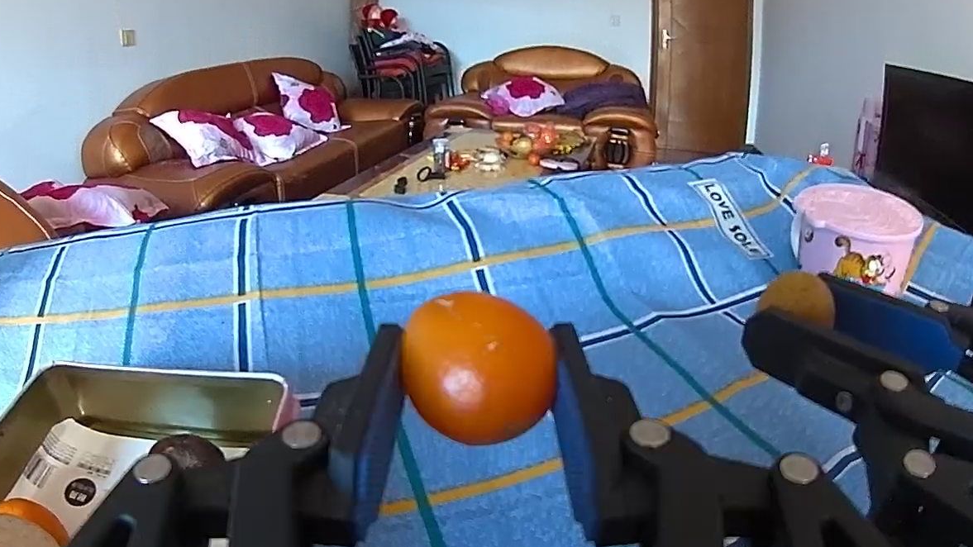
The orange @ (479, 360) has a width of 3 centimetres.
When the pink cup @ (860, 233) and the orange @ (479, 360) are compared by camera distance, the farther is the pink cup.
